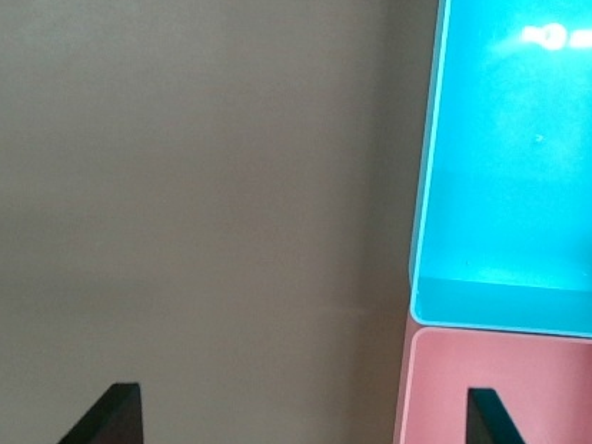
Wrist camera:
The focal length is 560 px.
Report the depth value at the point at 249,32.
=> The point at 249,32 sits about 52.1 centimetres away.
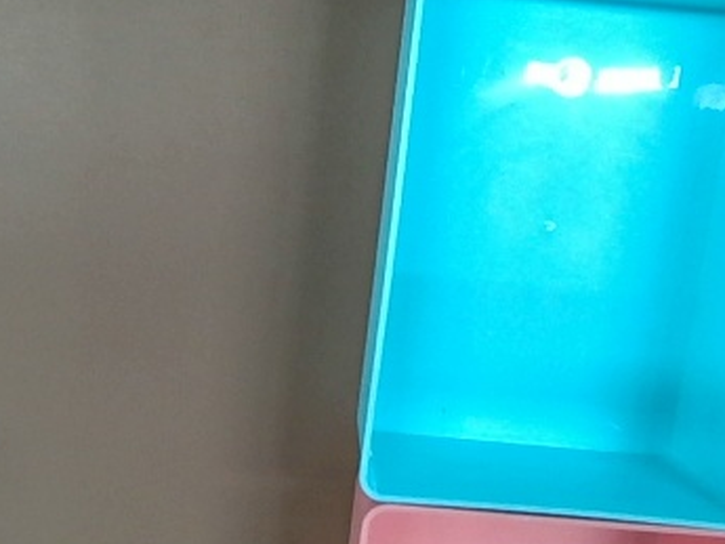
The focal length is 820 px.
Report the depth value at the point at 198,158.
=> The point at 198,158 sits about 52.8 centimetres away.
